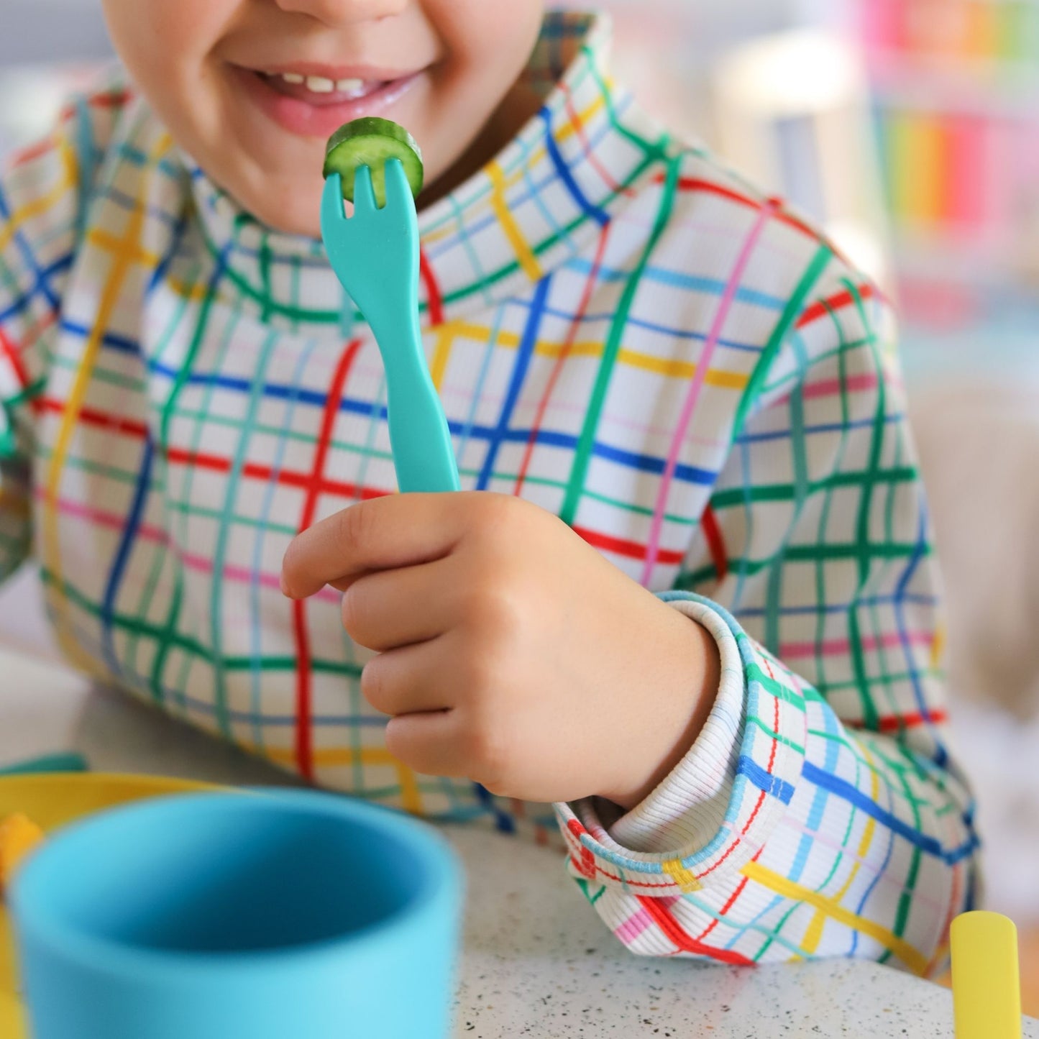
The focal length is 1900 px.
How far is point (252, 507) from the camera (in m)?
0.609
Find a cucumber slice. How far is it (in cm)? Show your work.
Position in the image: (372, 154)
Opposite edges: (326, 149), (420, 160)
Size in pixels = sqrt((420 - 326)**2 + (160 - 149)**2) = 95 px
True size ~ 2.2 cm
Distance from the camera = focal length * true size / size in pixels = 1900 * 2.2 / 95 = 44.0 cm
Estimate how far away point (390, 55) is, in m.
0.525
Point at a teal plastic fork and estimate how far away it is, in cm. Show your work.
Position in the image: (392, 318)
Opposite edges: (359, 168), (433, 490)
Size in pixels = sqrt((433 - 359)**2 + (490 - 168)**2) = 330 px
True size ~ 7.1 cm
Distance from the camera = focal length * true size / size in pixels = 1900 * 7.1 / 330 = 40.9 cm
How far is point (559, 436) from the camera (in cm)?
57.5
